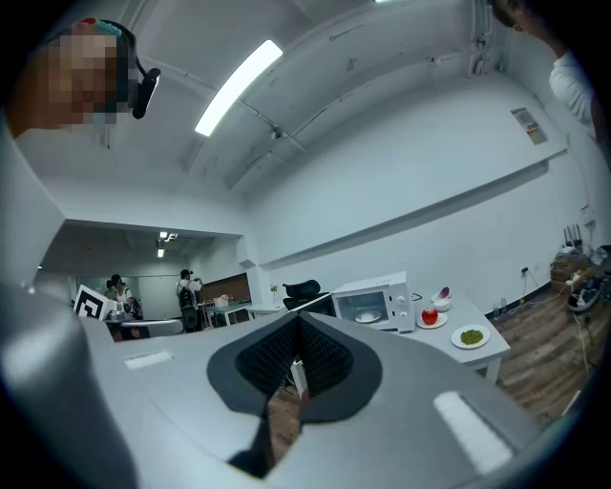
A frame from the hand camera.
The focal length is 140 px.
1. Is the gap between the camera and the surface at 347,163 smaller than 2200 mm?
Yes.
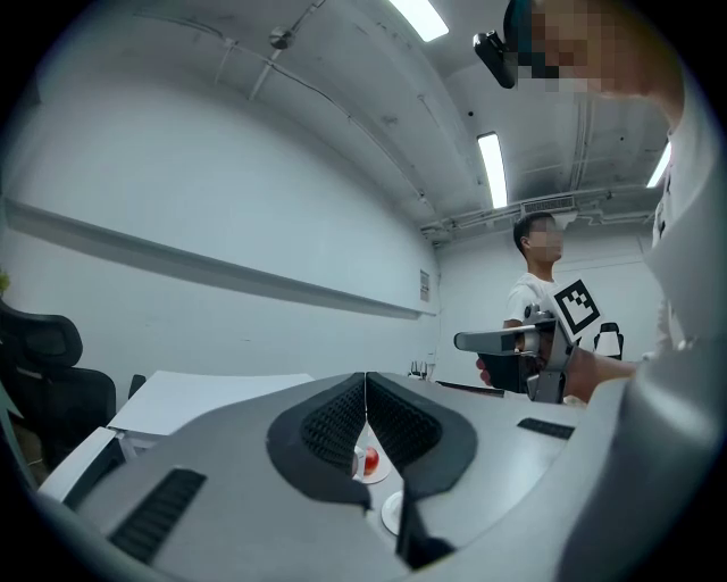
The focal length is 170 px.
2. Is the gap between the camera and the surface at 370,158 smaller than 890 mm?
No.
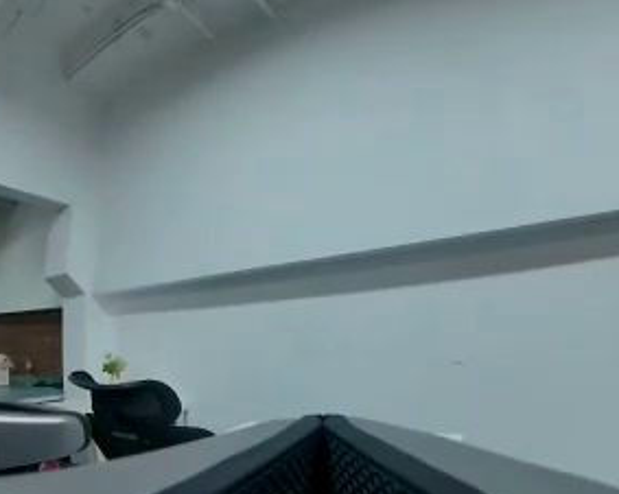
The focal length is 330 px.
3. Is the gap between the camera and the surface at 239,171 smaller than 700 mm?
No.
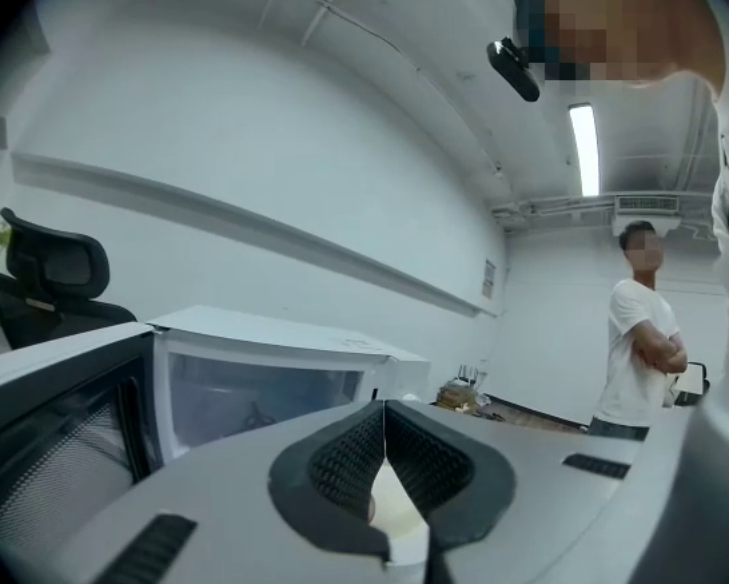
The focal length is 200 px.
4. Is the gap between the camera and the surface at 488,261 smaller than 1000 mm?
No.
